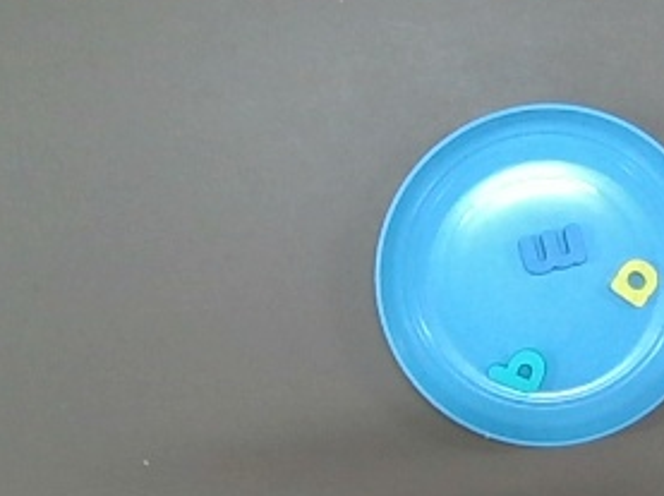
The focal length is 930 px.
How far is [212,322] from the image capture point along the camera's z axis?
1.883 feet

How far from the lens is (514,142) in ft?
1.759

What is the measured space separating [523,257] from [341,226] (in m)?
0.110

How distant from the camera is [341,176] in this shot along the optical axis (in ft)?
1.843

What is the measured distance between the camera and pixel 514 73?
547mm

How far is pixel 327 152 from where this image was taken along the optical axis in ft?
1.846

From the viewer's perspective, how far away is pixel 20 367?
1.937 ft

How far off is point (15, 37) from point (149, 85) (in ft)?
0.274

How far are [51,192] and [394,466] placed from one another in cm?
26.3

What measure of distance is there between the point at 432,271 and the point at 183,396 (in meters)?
0.170

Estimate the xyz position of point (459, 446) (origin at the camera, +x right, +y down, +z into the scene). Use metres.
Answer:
(0.077, 0.121, 0.556)

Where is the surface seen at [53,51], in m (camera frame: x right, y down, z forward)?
(-0.161, -0.114, 0.582)

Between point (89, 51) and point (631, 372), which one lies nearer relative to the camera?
point (631, 372)

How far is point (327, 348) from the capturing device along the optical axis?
1.854 ft

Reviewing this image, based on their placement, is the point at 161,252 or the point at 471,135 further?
the point at 161,252

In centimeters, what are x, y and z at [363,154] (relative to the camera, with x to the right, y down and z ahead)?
(2.0, -5.5, 56.0)

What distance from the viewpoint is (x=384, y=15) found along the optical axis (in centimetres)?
55.6

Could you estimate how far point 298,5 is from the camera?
0.563m

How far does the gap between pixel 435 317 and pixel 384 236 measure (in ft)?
0.191

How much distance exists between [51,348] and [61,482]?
3.29 inches

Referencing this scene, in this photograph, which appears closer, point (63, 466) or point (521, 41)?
point (521, 41)
